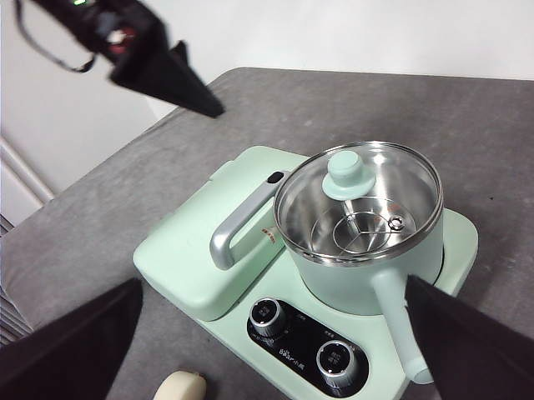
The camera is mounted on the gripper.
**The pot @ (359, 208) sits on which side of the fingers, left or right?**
right

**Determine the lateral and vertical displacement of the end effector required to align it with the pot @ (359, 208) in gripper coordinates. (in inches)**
right by 3.4; down by 2.9

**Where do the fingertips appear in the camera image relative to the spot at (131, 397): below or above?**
above

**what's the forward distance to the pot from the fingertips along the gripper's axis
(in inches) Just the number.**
9.6

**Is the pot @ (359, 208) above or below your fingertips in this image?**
above

